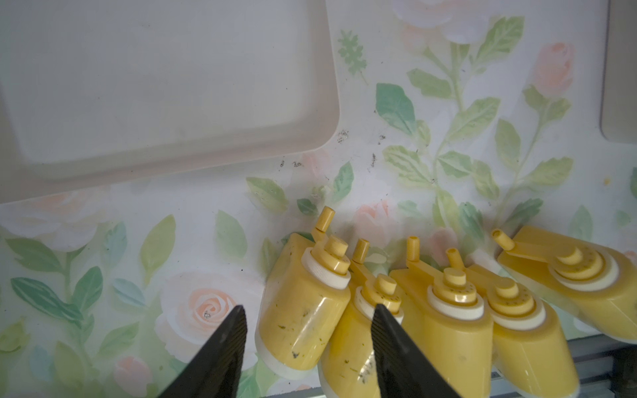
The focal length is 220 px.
how much distance between gripper fingers and the empty tray at (155,86)
(in millimeters) No need to be exact.
Answer: 214
